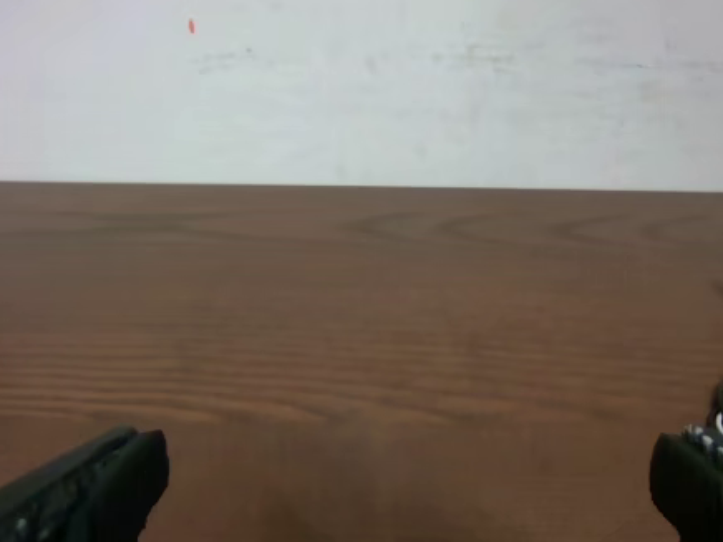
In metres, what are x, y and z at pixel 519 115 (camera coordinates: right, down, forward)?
(0.172, -0.169, 0.567)

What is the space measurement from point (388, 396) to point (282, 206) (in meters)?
0.296

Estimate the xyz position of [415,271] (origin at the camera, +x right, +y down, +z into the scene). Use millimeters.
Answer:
(47, 0, 463)

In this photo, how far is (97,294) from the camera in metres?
0.446

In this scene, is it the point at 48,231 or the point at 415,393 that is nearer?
the point at 415,393

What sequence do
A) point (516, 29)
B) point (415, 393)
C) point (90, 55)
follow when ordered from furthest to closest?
point (90, 55) → point (516, 29) → point (415, 393)

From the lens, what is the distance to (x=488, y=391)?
0.337 m

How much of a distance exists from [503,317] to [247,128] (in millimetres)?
354

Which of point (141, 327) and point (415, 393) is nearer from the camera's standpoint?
point (415, 393)

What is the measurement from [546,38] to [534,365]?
1.155 ft

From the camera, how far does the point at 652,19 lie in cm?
51.0

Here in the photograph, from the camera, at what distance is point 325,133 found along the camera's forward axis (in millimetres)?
592

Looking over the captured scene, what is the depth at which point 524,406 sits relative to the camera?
325mm

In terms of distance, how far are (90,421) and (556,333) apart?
30.8 cm

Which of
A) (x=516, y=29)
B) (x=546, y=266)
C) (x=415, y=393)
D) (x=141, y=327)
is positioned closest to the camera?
(x=415, y=393)

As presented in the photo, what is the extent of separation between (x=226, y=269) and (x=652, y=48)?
47.5cm

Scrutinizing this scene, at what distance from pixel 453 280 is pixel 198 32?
1.169ft

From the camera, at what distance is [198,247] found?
506 mm

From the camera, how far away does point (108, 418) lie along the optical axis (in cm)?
33.2

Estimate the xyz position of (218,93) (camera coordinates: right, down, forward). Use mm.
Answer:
(-148, -186, 579)

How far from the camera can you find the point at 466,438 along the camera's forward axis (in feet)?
1.008

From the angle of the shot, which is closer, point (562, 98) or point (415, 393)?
point (415, 393)

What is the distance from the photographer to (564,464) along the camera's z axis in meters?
0.287
